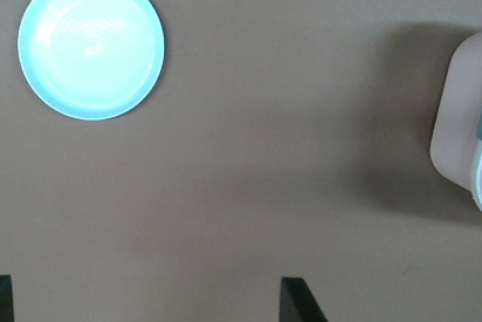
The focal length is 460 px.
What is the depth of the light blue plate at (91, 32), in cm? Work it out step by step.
True size ≈ 18.5 cm
Edge pixels: (18, 45), (163, 45)
Size in pixels = 163 - 18 = 145 px
Depth = focal length × true size / size in pixels = 460 × 18.5 / 145 = 58.7 cm
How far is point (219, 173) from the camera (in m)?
0.61
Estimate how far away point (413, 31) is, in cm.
58.0
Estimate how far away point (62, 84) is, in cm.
59.2
